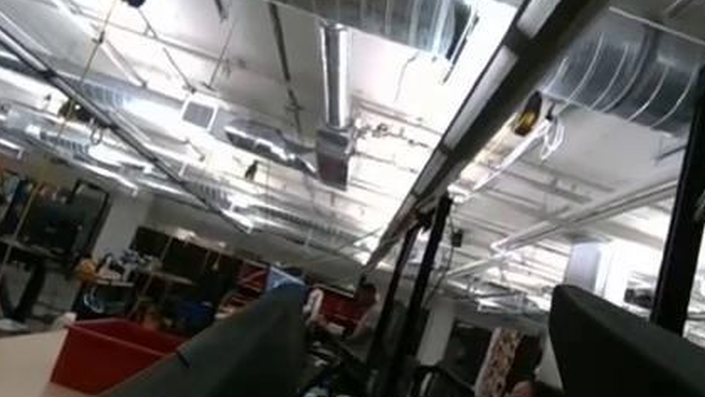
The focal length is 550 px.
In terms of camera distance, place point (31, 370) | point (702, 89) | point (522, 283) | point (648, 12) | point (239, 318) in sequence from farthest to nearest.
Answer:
point (522, 283)
point (648, 12)
point (31, 370)
point (702, 89)
point (239, 318)

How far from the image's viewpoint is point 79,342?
208.2 centimetres

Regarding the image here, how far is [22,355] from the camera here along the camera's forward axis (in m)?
2.23

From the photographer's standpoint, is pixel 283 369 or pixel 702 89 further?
pixel 702 89

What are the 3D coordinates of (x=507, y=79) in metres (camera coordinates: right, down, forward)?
(0.598, -0.456, 2.080)

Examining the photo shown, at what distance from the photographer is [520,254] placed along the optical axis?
5824 millimetres

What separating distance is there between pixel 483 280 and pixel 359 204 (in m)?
1.59

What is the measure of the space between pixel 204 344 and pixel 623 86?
9.304 feet

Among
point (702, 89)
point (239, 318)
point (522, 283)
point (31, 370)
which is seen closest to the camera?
point (239, 318)

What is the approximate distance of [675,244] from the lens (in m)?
0.73

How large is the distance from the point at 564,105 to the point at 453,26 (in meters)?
1.57

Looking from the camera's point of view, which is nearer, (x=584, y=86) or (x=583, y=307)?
(x=583, y=307)

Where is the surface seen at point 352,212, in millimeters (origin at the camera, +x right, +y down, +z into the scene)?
(10, 158, 5972)

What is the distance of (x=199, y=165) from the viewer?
6.17 meters

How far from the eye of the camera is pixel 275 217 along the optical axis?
6.06 metres

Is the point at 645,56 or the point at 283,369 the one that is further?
the point at 645,56

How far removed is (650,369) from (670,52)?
9.358ft

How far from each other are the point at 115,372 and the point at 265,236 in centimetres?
398.2

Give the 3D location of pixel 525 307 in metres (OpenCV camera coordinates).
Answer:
(1.874, 1.170, 5.739)

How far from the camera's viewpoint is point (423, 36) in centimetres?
263.6

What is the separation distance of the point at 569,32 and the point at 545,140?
8.689ft

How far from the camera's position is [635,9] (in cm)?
246.2

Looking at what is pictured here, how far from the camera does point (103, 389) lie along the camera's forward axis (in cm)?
203.5
